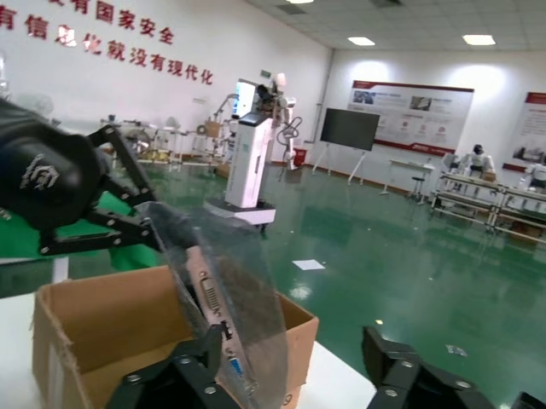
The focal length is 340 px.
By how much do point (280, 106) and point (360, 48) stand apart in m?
5.929

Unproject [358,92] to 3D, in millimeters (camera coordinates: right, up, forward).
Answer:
(2005, 2734, 7966)

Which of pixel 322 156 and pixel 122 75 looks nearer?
pixel 122 75

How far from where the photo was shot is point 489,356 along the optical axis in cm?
206.6

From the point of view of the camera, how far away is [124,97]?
5.948 metres

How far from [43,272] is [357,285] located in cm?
224.3

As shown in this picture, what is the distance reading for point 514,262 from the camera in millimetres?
4316

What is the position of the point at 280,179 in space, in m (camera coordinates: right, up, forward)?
(0.115, 0.582, 7.139)

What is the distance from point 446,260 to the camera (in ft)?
12.816

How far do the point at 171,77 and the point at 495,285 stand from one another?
6151mm

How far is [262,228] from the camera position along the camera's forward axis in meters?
3.723

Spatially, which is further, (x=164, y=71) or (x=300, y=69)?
(x=300, y=69)

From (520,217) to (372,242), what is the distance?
3287 mm

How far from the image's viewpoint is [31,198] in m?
0.240

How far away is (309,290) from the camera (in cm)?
248.0

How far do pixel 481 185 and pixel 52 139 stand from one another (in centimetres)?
675.8

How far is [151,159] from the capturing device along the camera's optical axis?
19.300 ft

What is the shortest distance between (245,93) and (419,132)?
3877 millimetres

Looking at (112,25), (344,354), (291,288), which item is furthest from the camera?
(112,25)

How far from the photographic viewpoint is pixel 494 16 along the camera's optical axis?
5.348 m

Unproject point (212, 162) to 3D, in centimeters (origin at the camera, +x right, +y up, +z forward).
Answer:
(-120.5, 85.2, 642.4)

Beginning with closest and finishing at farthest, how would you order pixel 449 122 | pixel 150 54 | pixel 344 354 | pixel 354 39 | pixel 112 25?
pixel 344 354 → pixel 112 25 → pixel 150 54 → pixel 449 122 → pixel 354 39

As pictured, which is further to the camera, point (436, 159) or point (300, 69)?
point (300, 69)
